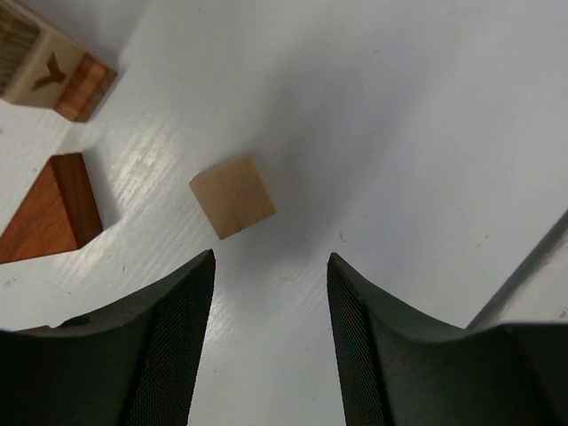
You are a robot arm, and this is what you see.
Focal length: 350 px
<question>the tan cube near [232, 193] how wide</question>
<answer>1.1 inches</answer>
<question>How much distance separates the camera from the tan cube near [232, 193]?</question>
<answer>6.1 inches</answer>
